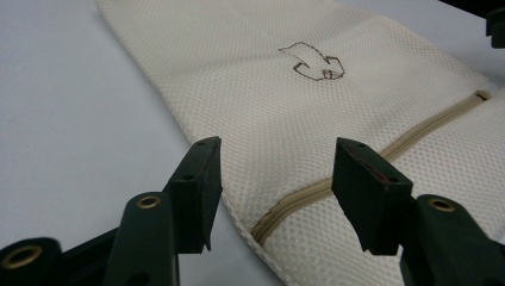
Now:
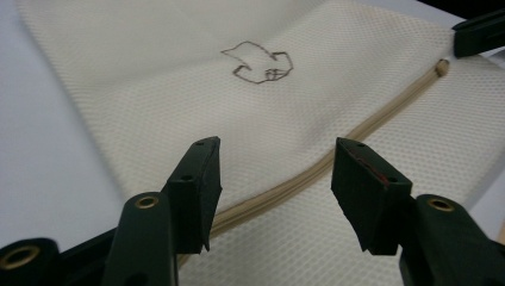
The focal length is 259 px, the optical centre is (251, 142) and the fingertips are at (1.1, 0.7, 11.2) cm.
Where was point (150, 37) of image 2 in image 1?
[212, 33]
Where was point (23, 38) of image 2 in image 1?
[104, 30]
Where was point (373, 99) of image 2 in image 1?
[423, 108]
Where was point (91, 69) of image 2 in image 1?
[165, 59]
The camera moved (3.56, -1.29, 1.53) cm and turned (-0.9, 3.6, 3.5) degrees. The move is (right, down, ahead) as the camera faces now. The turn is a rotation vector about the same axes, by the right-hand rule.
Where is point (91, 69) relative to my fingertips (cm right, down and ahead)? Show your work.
In image 1: (165, 59)
Lens distortion: small
With the camera's turn undone = (165, 59) rotated by (0.9, -3.6, -3.5) degrees = (141, 59)
Shift in x = 141 - 91 = 50 px
Pixels from centre = 141 - 251 = -110 px
Depth = (focal length · move right - pixels from centre · move ahead) / shift = (259 · 3.56 - (-110) · 1.53) / 50 = (922.04 - (-168.3)) / 50 = 1090.34 / 50 = 21.8 cm
Right of the camera = (x - centre x) · depth / focal length = (91 - 251) · 21.8 / 259 = -13.5 cm
Down from the camera = (y - centre y) · depth / focal length = (69 - 142) · 21.8 / 259 = -6.1 cm
Offset = (right, down, depth) - fingertips = (-13.5, -6.1, 21.8) - (1.1, 0.7, 11.2) = (-14.6, -6.8, 10.6) cm
Would the fingertips close on that exact spot? no
